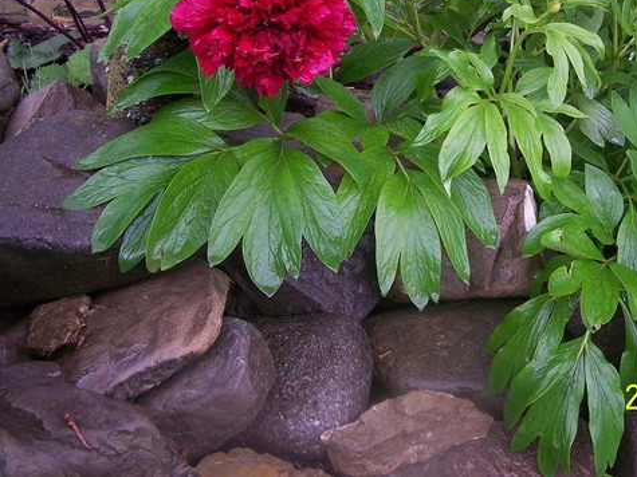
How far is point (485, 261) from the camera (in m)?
0.907
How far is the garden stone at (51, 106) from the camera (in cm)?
108.0
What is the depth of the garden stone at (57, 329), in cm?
83.0
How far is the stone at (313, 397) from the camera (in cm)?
97.0
